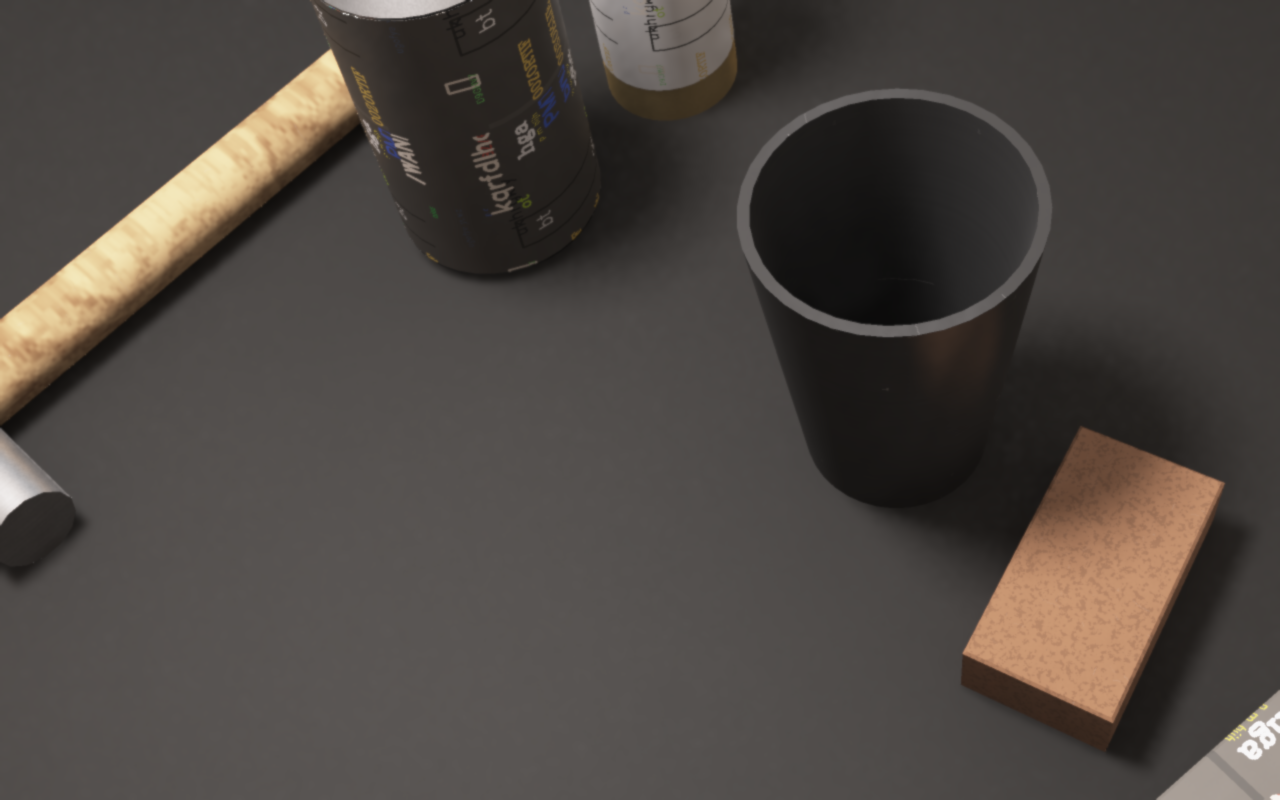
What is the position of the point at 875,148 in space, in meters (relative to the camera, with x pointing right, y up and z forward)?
(0.060, 0.064, 0.435)

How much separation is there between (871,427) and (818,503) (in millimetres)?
56

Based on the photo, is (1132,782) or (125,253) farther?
(125,253)

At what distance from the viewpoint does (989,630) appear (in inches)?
17.00

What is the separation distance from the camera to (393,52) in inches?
17.76

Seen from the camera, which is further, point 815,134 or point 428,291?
point 428,291

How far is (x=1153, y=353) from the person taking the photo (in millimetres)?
493

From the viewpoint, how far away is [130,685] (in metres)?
0.482

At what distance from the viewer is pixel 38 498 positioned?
492 millimetres

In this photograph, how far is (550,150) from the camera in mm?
502

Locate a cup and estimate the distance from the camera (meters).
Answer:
(895, 254), 0.466 meters

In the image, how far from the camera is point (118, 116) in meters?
0.600

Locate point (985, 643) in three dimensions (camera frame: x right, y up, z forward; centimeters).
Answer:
(8.7, -6.2, 43.0)

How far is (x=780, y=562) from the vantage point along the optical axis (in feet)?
1.556

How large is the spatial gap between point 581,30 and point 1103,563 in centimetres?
26.9

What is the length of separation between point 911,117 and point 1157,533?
0.410 ft

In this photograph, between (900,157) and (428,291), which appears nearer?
(900,157)

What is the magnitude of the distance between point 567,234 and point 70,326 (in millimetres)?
157
